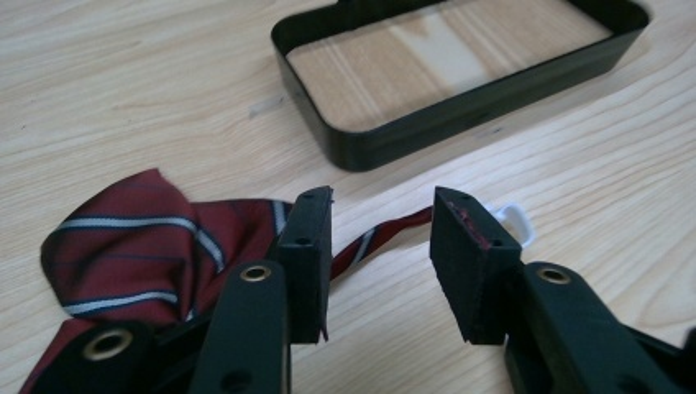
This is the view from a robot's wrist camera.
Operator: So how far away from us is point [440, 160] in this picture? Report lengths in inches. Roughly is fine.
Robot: Close to 7 in.
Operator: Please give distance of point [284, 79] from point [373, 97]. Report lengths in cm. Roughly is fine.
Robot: My estimate is 5 cm.
